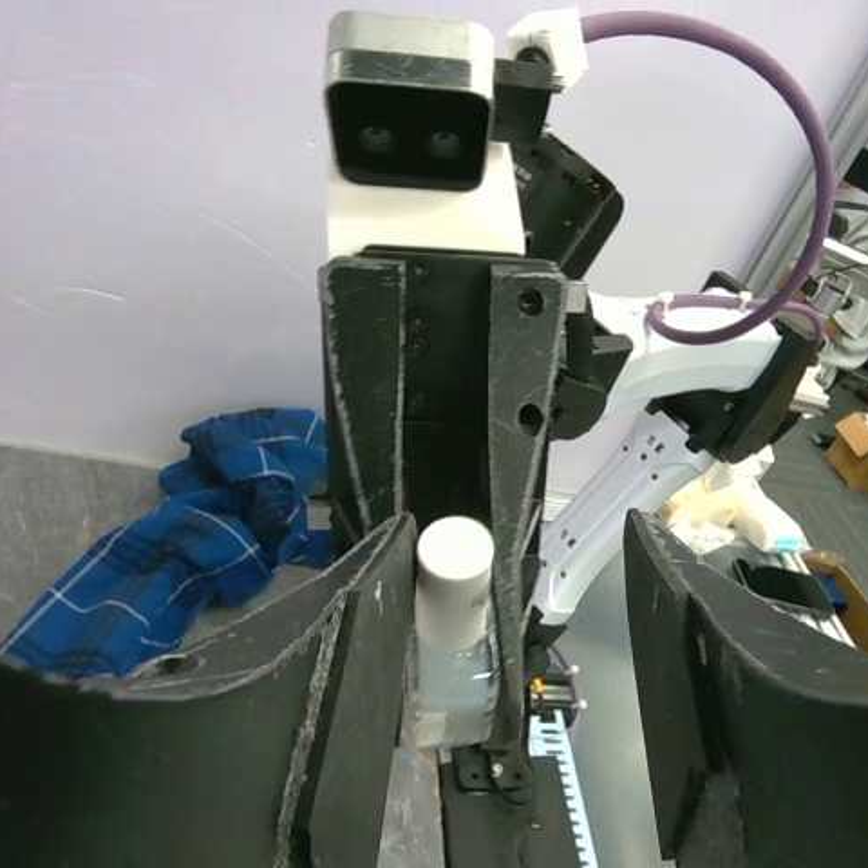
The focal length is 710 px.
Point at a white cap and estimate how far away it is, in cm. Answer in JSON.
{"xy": [454, 547], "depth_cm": 14.3}
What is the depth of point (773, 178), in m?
0.751
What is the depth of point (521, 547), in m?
0.190
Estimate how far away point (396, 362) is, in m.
0.193
